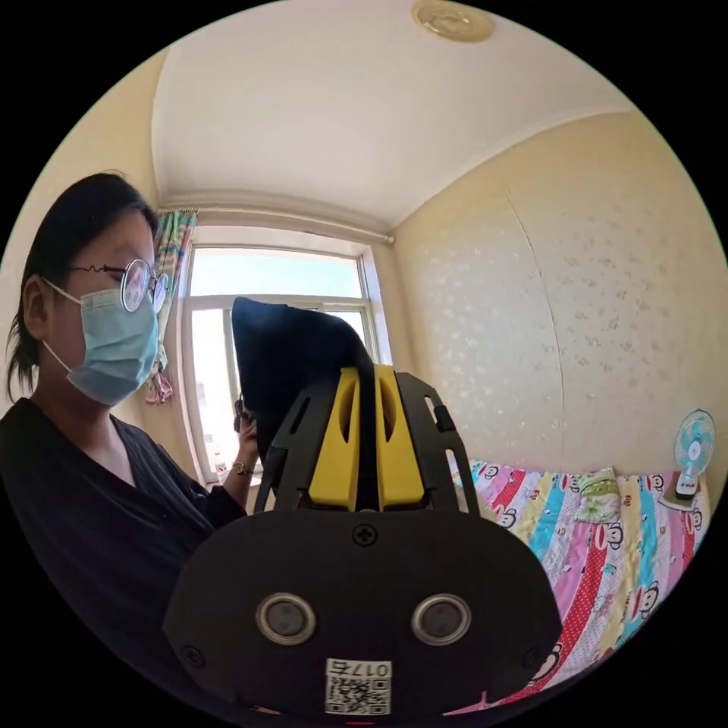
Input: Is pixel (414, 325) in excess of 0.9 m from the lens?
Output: Yes
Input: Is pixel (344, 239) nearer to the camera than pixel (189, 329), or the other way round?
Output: Pixel (189, 329)
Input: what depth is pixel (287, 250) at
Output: Approx. 2.00 m
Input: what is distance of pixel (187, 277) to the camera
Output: Approx. 1.44 m
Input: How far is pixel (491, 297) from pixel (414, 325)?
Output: Approx. 0.90 m
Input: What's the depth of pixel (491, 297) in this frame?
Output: Approx. 1.48 m
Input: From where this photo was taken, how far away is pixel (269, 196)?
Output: Approx. 1.55 m
